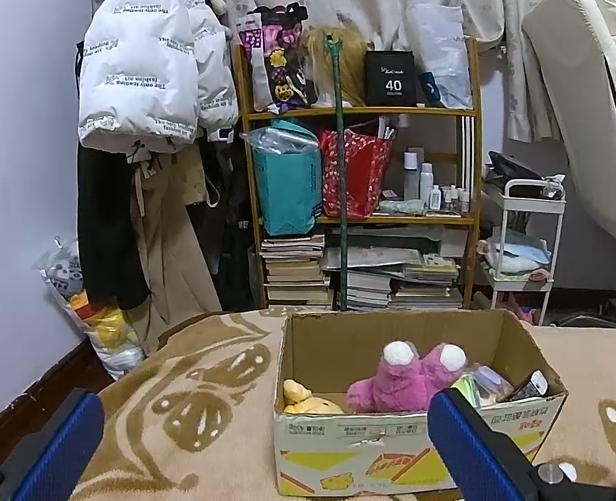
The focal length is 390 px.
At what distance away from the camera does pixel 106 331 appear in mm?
1049

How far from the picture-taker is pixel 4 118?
2.685ft

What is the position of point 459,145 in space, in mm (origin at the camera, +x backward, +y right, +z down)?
(-1253, 534, -371)

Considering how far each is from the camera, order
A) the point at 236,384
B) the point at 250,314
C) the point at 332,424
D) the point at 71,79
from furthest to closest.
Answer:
the point at 71,79 → the point at 250,314 → the point at 236,384 → the point at 332,424

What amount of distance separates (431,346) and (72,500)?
413mm

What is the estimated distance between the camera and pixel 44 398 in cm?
95.2

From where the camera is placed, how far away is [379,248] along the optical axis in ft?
4.020

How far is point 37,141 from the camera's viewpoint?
0.948 m

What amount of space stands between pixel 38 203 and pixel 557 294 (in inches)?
76.68

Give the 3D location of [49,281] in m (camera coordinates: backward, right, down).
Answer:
(-0.927, -0.736, 0.077)

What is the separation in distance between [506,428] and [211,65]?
0.983 meters

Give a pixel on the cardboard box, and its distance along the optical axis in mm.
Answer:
(404, 451), 265 mm

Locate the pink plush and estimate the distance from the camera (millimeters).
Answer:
[388, 382], 257 millimeters

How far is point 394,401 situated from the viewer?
0.258 m

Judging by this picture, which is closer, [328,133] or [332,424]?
[332,424]

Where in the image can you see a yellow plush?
(303,397)

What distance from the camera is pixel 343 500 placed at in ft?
0.953

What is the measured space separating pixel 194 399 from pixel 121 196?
0.725 meters

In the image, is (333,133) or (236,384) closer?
(236,384)

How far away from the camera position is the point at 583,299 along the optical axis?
1.351m
